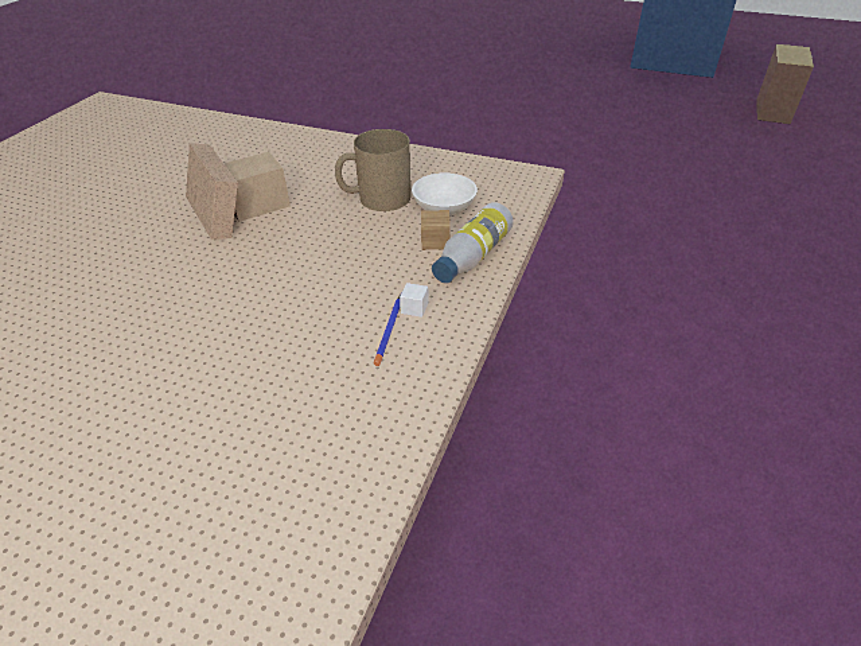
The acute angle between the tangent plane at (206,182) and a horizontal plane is 70°.
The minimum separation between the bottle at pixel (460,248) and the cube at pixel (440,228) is 1.0 centimetres.
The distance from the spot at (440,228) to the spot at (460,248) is 6.0 centimetres.
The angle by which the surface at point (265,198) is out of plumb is 0°.
